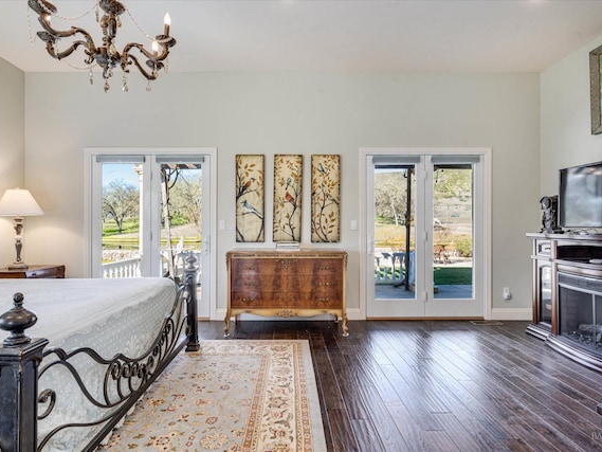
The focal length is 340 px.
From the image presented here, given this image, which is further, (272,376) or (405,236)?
(405,236)

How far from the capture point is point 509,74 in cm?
437

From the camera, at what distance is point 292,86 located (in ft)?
14.0

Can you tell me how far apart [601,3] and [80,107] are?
5516 millimetres

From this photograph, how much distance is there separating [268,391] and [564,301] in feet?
10.1

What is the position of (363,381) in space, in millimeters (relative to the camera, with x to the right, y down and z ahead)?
(480, 1204, 2631)

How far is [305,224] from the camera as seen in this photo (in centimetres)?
428

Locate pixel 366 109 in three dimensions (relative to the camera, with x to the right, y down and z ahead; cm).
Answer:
(83, -148, 431)

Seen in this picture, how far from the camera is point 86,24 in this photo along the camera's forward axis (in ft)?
10.5

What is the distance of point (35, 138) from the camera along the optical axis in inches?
163

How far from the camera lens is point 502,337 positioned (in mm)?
3744

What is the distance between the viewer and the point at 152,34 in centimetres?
340

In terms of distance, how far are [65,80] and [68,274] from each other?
2.44m

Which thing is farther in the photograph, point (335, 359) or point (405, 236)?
point (405, 236)

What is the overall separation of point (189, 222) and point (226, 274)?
868mm

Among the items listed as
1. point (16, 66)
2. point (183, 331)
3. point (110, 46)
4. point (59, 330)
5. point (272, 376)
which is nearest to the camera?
point (59, 330)

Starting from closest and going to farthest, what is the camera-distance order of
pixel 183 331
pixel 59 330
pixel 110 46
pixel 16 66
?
pixel 59 330 → pixel 110 46 → pixel 183 331 → pixel 16 66

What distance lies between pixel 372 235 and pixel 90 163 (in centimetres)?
370

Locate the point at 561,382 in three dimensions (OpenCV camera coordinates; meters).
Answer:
(2.02, 1.22, 2.69)

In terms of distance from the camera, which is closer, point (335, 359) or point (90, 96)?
point (335, 359)

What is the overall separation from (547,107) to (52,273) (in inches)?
247

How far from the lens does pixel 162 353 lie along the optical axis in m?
2.49

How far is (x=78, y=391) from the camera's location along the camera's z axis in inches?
59.0
